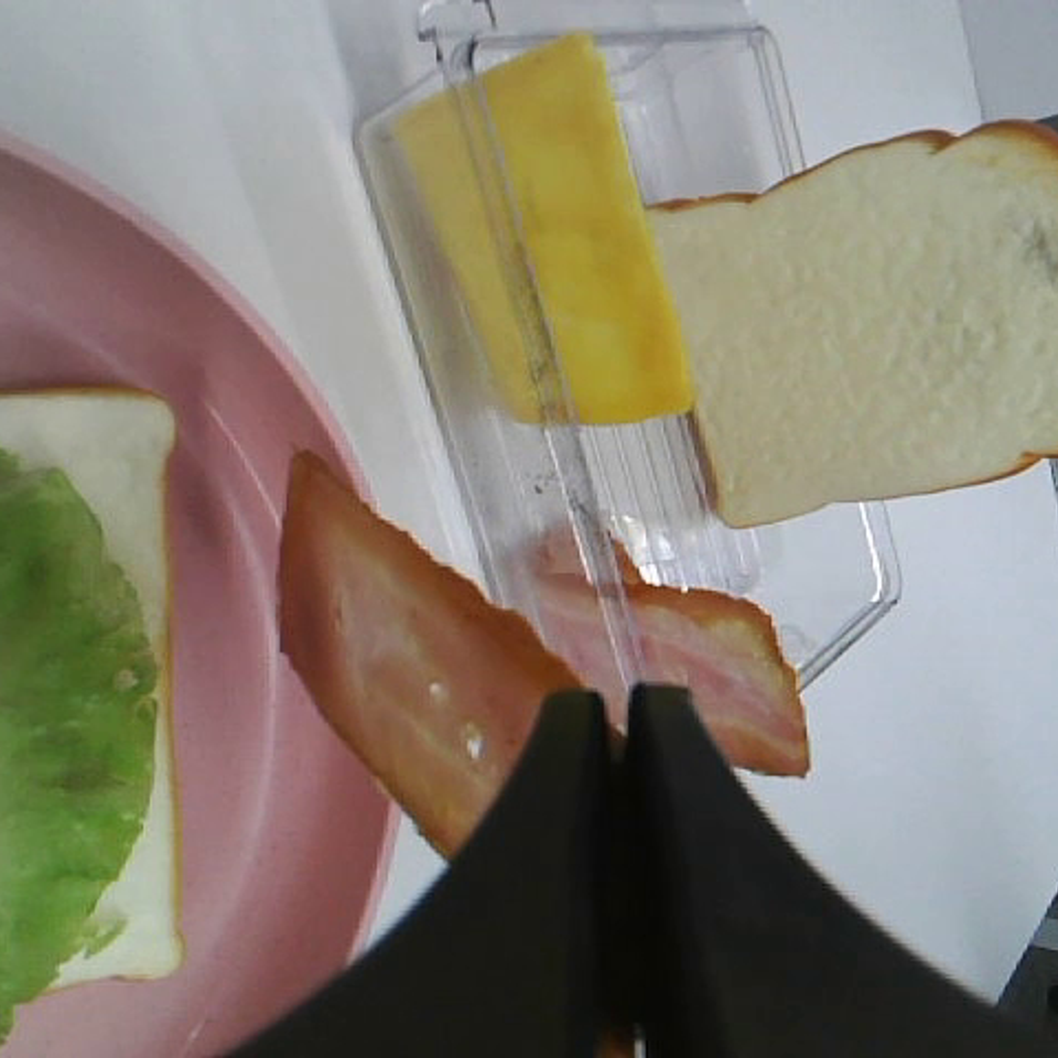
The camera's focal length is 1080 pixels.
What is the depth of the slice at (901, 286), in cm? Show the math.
Physical size ≈ 10.0 cm
Endpoints: (871, 147), (945, 487)
Size in the image = √((945 − 871)² + (487 − 147)²) = 348 px
Distance = focal length × physical size ÷ size in the image = 1080 × 10.0 ÷ 348 = 31.0 cm
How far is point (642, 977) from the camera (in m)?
0.105
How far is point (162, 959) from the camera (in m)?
0.201
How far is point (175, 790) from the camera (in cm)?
20.4
